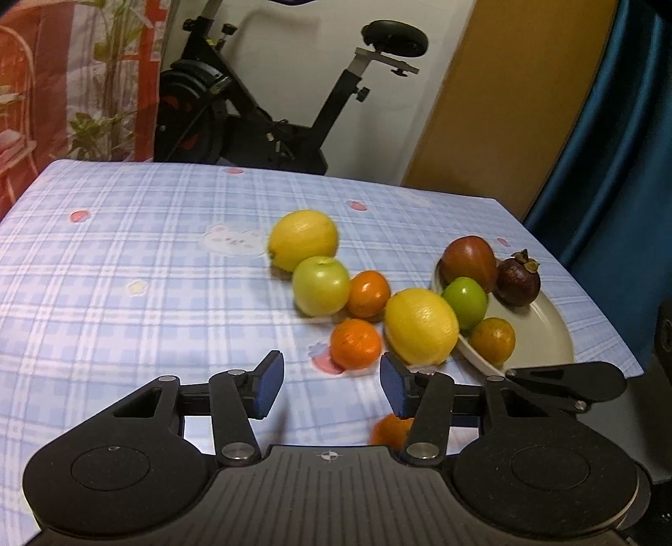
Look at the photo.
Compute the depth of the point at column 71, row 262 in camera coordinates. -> It's 0.215 meters away.
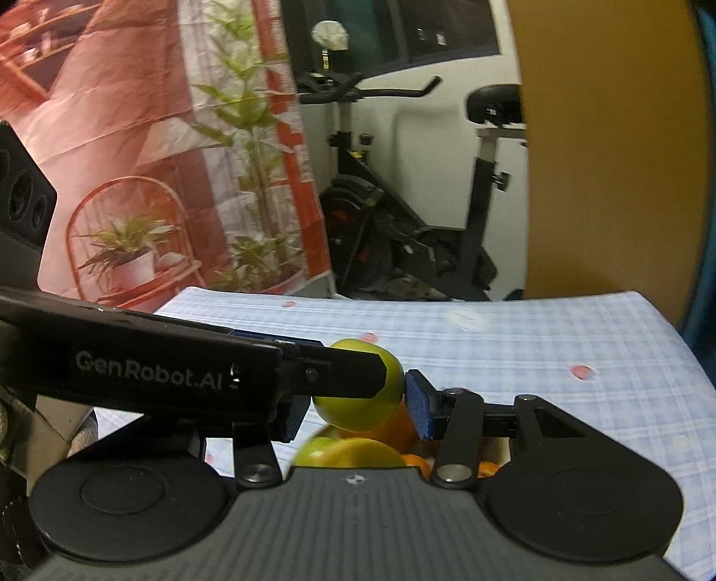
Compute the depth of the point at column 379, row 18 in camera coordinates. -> It's 1.218 meters away.
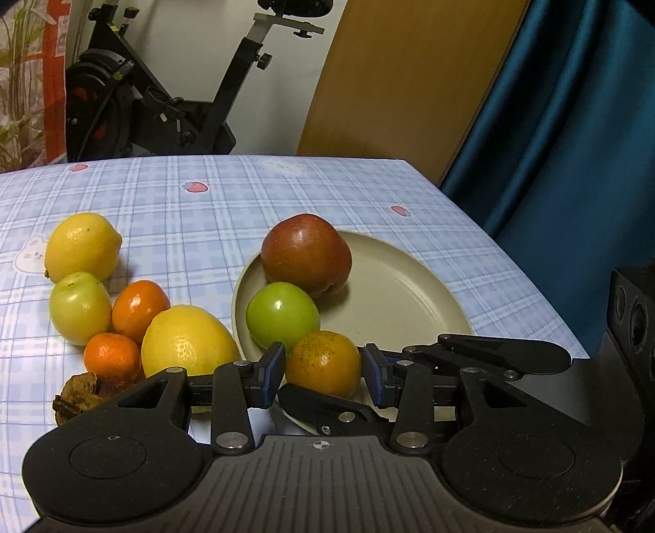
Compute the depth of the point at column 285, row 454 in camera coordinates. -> It's 0.056 meters away.
